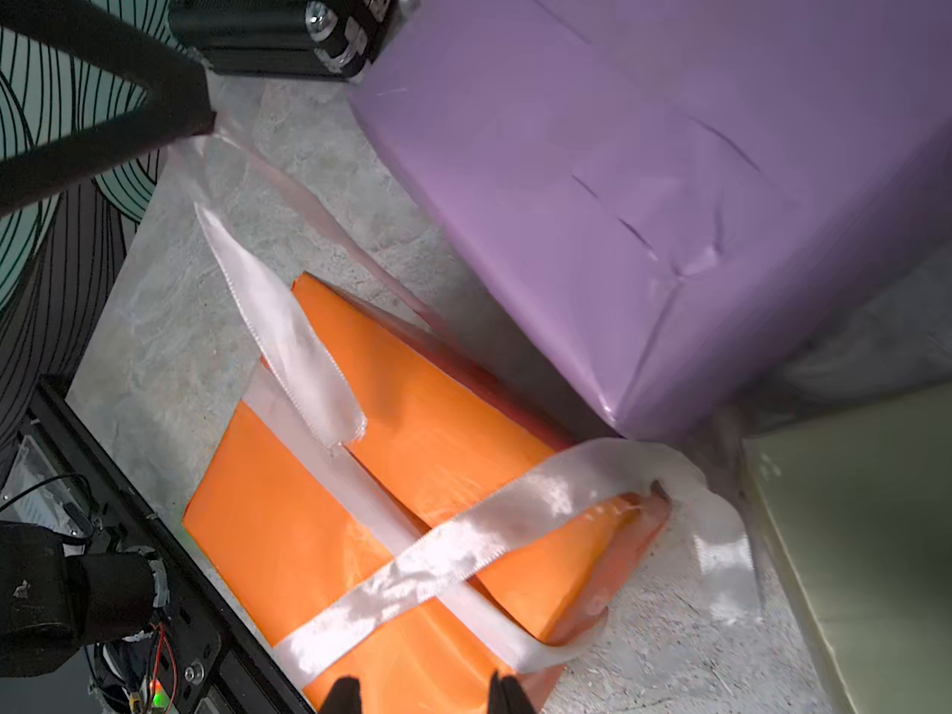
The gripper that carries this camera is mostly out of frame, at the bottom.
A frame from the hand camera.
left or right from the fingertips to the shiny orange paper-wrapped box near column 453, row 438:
right
